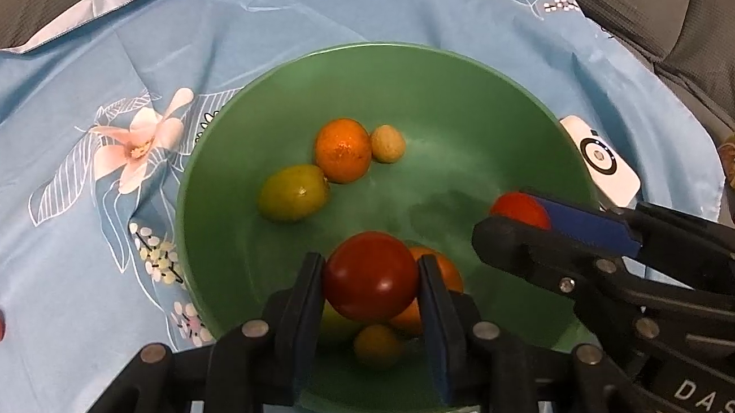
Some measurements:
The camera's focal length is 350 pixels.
Looking at this photo, is the blue floral sheet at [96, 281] or the red tomato at [372, 270] farther from where the picture was taken? Format: JSON
Answer: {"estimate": "blue floral sheet"}
Exceeds 10 millimeters in width: the red tomato at [372, 270]? Format: JSON
Answer: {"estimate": true}
If I'm looking through this camera, how far away is the green bowl, in millimetres? Format: JSON
Answer: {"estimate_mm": 226}
